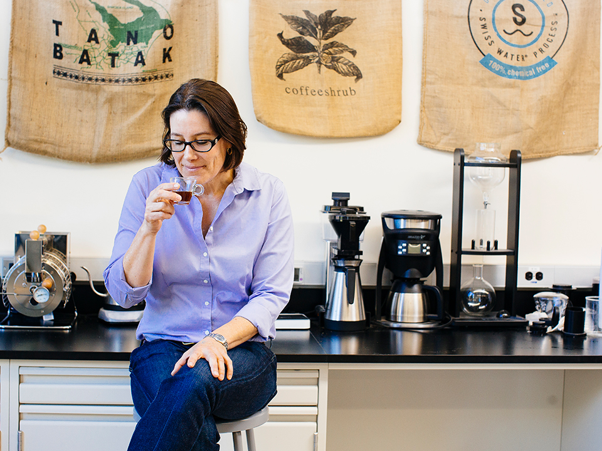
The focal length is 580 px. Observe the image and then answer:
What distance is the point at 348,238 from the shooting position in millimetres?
2195

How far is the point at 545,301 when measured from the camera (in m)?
2.37

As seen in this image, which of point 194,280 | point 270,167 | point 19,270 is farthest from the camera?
point 270,167

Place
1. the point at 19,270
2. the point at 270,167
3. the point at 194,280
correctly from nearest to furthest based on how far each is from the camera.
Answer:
the point at 194,280 < the point at 19,270 < the point at 270,167

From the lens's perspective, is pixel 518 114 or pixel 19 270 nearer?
pixel 19 270

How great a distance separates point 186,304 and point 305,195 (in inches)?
37.1

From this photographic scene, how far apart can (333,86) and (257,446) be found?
1436 millimetres

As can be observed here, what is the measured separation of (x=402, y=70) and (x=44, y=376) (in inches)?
71.1

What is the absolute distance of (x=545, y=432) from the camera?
258 centimetres

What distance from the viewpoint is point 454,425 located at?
100 inches

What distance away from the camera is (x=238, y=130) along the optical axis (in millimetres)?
1663

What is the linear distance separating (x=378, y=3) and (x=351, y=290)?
1.20m

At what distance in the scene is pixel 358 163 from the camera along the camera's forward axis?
250 centimetres

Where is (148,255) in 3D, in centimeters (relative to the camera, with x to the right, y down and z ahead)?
(-41, 8, 154)

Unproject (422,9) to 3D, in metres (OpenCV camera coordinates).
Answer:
(0.52, -0.93, 2.50)

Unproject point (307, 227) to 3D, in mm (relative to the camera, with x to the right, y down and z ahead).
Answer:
(28, 9, 2487)

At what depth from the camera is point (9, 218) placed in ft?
7.81

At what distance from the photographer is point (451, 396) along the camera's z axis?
2.54 m

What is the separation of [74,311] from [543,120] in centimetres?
211

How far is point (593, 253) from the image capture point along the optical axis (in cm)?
262

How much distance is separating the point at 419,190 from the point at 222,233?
3.69 ft

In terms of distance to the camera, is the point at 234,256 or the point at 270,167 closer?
the point at 234,256
